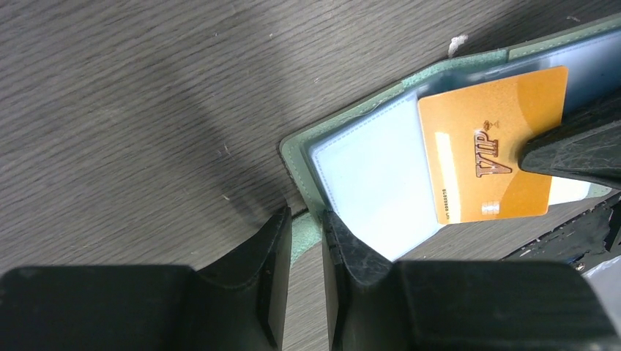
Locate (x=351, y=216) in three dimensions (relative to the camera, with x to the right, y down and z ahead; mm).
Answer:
(20, 20, 157)

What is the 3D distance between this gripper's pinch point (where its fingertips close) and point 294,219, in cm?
0.6

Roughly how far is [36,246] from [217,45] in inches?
4.00

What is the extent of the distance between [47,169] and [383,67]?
127 millimetres

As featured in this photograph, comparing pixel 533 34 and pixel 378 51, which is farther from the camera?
pixel 533 34

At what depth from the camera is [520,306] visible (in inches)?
1.24

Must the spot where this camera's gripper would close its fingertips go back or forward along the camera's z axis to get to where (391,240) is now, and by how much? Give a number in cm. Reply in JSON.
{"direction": "forward", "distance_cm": 2.9}

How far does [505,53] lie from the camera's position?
12.6 centimetres

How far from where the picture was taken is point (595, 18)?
0.493 ft

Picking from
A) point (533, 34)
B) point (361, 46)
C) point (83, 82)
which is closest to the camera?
point (83, 82)

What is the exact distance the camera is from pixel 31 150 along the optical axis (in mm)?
100

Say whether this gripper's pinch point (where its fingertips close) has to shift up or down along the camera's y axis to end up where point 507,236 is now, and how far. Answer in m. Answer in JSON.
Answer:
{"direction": "down", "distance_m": 0.027}

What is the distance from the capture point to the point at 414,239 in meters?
0.187

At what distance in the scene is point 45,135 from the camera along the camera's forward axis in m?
0.100

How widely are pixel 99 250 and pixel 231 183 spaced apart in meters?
0.060

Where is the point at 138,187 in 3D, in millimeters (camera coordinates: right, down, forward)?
(-65, 4, 119)

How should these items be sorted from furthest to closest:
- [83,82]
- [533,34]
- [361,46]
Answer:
[533,34] → [361,46] → [83,82]

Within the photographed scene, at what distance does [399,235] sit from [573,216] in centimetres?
18.3

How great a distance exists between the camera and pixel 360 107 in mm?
131

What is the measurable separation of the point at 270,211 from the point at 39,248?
0.294 feet

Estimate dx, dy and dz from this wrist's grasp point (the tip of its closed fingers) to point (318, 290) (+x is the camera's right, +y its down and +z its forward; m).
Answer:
(0.008, 0.052, 0.043)

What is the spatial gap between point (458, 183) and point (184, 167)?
12.8 cm

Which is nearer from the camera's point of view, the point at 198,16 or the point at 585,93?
the point at 198,16

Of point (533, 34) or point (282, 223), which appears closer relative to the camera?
point (282, 223)

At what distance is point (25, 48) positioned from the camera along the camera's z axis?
0.087 metres

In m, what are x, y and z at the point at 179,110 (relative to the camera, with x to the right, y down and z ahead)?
(-0.046, -0.023, 0.110)

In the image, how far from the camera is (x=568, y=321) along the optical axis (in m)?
0.030
